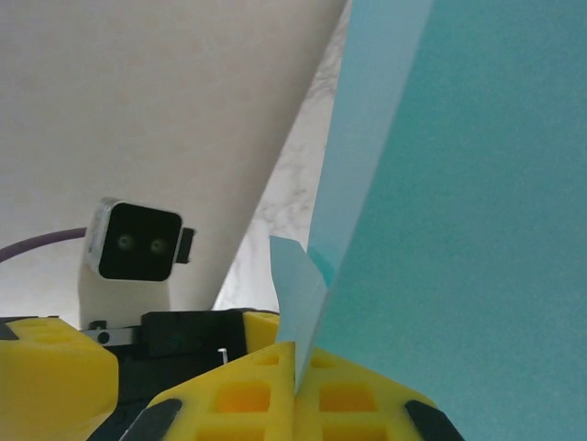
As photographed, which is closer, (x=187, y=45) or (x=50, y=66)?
(x=50, y=66)

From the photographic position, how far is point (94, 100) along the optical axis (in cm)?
57.2

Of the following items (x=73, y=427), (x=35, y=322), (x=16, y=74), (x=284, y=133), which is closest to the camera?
(x=73, y=427)

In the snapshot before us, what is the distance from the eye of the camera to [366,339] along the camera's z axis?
15.4 cm

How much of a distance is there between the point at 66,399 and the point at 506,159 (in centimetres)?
18.0

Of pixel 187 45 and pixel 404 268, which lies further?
pixel 187 45

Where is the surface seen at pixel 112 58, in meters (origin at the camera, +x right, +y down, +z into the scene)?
(-0.287, -0.262, 0.567)

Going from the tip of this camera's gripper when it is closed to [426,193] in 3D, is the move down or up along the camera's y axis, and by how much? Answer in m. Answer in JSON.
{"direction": "up", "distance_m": 0.049}

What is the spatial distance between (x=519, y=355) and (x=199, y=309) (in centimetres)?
65.4

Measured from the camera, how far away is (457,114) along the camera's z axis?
0.491 feet

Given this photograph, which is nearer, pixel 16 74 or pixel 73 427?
pixel 73 427

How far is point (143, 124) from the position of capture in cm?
60.9

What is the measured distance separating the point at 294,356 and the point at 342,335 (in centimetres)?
7.7

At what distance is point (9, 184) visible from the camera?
55.7 centimetres

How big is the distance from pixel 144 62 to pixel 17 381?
0.597 m

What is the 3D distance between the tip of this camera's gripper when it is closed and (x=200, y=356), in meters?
0.135

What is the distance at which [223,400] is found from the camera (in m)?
0.070

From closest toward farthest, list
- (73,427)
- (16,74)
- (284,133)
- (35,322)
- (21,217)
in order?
1. (73,427)
2. (35,322)
3. (16,74)
4. (21,217)
5. (284,133)

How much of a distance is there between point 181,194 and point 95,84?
220mm

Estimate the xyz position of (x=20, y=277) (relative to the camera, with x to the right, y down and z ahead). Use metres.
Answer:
(-0.445, 0.089, 0.583)

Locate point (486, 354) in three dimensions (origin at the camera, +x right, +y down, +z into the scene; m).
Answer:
(0.085, 0.058, 0.158)

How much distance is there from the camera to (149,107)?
0.605m

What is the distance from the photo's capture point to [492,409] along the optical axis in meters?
0.162

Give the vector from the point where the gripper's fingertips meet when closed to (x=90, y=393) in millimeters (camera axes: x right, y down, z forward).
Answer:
(-59, 13, 9)

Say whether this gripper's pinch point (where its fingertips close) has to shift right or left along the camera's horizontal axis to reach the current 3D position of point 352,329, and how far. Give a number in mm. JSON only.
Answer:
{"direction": "right", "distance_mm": 25}

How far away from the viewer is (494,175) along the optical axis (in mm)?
151

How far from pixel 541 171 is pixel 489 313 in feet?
0.213
